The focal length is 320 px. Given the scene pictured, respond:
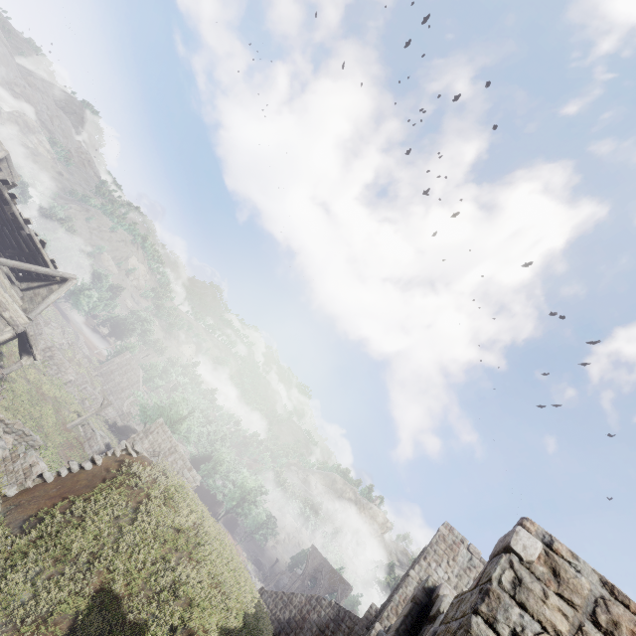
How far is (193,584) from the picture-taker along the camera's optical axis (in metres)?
7.33

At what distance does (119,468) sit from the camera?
9.09m

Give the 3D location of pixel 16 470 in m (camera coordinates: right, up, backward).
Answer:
(-8.35, -4.22, -8.80)

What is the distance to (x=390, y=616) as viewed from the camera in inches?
553

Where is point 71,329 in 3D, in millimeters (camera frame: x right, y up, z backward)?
(-59407, -2749, -76500)

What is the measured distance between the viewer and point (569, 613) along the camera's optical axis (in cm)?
284

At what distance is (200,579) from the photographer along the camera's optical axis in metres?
7.48

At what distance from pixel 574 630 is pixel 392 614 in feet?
50.6

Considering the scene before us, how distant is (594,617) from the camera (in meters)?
2.82

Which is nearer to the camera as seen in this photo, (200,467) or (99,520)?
(99,520)

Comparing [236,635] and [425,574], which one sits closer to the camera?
[236,635]

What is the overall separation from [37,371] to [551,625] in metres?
36.4

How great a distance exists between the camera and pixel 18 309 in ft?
58.8

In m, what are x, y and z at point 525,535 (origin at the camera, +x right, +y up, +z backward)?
(2.14, -2.24, -3.28)

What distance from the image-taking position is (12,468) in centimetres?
885

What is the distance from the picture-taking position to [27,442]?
13117 mm

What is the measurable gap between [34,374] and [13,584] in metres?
27.5

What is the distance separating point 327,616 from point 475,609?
92.0 ft

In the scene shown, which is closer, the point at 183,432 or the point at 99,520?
the point at 99,520

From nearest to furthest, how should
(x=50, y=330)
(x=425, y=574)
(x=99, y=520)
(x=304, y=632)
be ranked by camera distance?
(x=99, y=520) → (x=425, y=574) → (x=304, y=632) → (x=50, y=330)

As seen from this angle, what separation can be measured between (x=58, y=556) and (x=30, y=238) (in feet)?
74.3

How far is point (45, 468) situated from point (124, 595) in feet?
15.1

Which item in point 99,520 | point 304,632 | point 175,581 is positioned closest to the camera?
point 175,581
